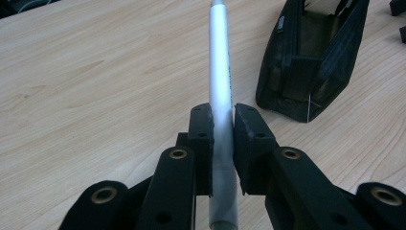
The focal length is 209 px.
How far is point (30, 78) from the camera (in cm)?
25.4
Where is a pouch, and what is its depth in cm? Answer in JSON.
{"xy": [306, 62], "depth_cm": 13.4}
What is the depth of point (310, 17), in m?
0.295
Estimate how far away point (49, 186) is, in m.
0.179
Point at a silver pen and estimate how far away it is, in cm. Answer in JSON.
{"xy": [221, 91], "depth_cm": 11.0}
